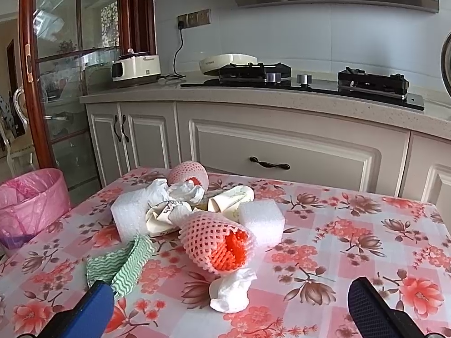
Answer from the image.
Operator: please estimate depth for the white foam block at (261, 217)
[millimetres]
Robot: 428 millimetres
Operator: How wide is the white tissue wad at (228, 290), so I know how far to open the claw? [millimetres]
Robot: 45 millimetres
Operator: I'd like the distance from the camera to the green cloth. [millimetres]
Robot: 332 millimetres
